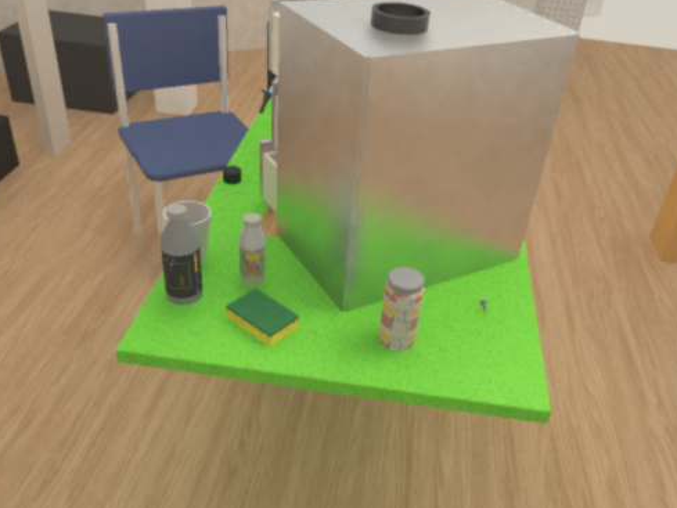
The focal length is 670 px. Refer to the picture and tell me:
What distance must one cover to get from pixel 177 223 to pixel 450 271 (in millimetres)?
519

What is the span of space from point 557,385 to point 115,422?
1.371m

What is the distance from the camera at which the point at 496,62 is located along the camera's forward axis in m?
1.067

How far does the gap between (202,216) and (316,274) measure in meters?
0.245

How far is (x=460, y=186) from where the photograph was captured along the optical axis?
1.179 m

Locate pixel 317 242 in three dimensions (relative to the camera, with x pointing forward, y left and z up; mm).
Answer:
(1231, 38, 20)

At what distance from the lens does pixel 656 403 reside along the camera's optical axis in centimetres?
212.7

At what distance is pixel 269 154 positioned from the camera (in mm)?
1430

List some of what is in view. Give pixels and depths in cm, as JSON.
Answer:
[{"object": "sponge", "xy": [262, 317], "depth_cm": 114.1}, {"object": "bottle", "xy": [252, 251], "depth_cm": 121.1}, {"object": "jar", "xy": [400, 309], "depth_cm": 107.4}]

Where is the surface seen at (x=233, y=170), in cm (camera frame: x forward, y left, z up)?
(155.8, 24.1, 19.0)

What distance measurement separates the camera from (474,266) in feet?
4.344

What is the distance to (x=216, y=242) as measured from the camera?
1.362 meters

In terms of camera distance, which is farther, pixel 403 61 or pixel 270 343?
pixel 270 343

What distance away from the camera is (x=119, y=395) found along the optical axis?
2019mm

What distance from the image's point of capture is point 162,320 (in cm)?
116.0

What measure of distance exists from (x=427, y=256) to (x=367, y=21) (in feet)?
1.384
